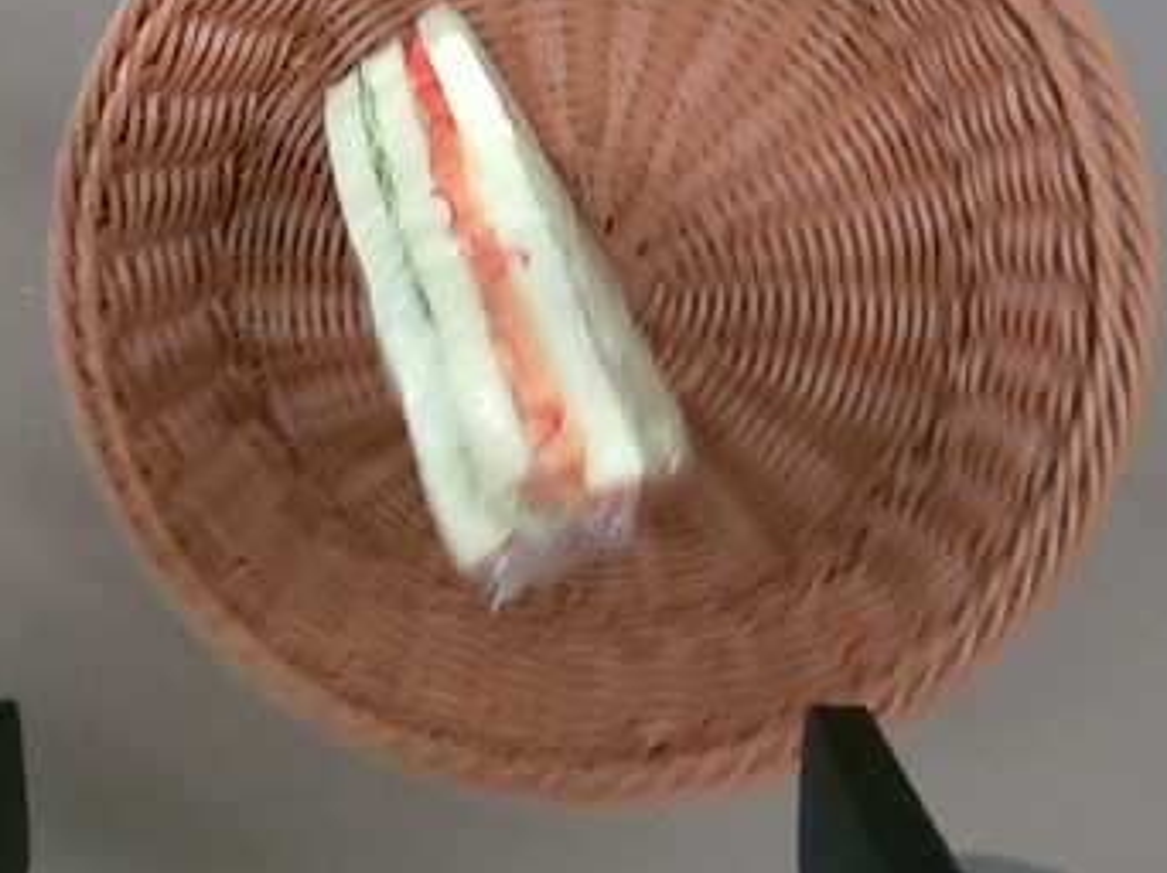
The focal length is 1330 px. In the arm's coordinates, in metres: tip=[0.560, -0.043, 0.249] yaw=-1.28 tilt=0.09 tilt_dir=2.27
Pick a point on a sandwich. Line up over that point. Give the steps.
Sandwich: pixel (486, 315)
Spot straight below the gripper: (512, 419)
Error right in the picture ≈ -0.008 m
Error up in the picture ≈ 0.019 m
Picture right, in the arm's axes = (cos(yaw), sin(yaw)) = (cos(-1.28), sin(-1.28)) = (0.287, -0.958)
Picture up, in the arm's axes = (-sin(yaw), cos(yaw)) = (0.958, 0.287)
Move = error right × picture right + error up × picture up = -0.008 × (0.287, -0.958) + 0.019 × (0.958, 0.287) = (0.016, 0.013) m
Target = tip + move = (0.560, -0.043) + (0.016, 0.013) = (0.576, -0.030) m
Distance to move = √(0.016² + 0.013²) = 0.021 m
Lined up before moving (within 0.02 m)? 0.021 ≥ 0.02, so no
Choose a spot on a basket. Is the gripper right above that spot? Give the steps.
Basket: pixel (923, 114)
Spot straight below the gripper: (512, 419)
Error right in the picture ≈ 0.108 m
Error up in the picture ≈ 0.060 m
Picture right, in the arm's axes = (cos(yaw), sin(yaw)) = (cos(-1.28), sin(-1.28)) = (0.287, -0.958)
Picture up, in the arm's axes = (-sin(yaw), cos(yaw)) = (0.958, 0.287)
Move = error right × picture right + error up × picture up = 0.108 × (0.287, -0.958) + 0.060 × (0.958, 0.287) = (0.088, -0.086) m
Target = tip + move = (0.560, -0.043) + (0.088, -0.086) = (0.648, -0.129) m
Distance to move = √(0.088² + (-0.086)²) = 0.123 m
Lined up (within 0.02 m)? 0.123 ≥ 0.02, so no
